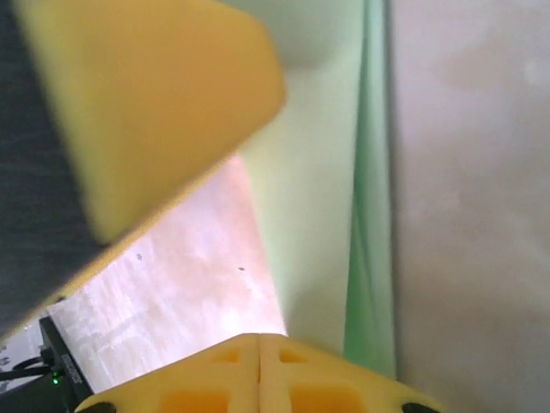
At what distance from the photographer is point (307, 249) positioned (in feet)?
0.33

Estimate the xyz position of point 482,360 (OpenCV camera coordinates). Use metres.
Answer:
(0.034, 0.025, 0.074)

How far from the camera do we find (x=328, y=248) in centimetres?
9.5

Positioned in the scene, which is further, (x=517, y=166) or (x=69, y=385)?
(x=69, y=385)

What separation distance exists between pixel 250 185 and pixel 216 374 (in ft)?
0.17

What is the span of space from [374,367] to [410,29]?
0.07 metres

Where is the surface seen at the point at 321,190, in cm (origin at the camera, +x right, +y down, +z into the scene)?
(1.0, -0.3, 9.2)

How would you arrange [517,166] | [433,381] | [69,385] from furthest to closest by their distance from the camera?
[69,385]
[433,381]
[517,166]

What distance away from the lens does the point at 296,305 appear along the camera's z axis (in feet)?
0.36

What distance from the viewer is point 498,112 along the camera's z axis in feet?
0.20

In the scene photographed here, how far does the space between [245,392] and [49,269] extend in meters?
0.04

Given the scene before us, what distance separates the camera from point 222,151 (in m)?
0.06

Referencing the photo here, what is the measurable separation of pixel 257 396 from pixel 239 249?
0.06 meters

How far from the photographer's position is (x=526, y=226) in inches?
2.49

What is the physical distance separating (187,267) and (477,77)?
4.54 inches

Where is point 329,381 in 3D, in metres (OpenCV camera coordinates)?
(0.009, 0.028, 0.071)

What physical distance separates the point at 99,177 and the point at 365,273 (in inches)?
2.41

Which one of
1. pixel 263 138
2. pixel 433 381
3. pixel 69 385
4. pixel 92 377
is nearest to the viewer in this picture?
pixel 433 381

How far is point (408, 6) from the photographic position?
0.07 m

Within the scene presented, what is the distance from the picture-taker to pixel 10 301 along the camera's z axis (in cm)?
3.8

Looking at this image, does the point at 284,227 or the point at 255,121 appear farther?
the point at 284,227

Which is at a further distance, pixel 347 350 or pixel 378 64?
pixel 347 350

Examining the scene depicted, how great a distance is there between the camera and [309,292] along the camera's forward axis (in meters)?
0.10
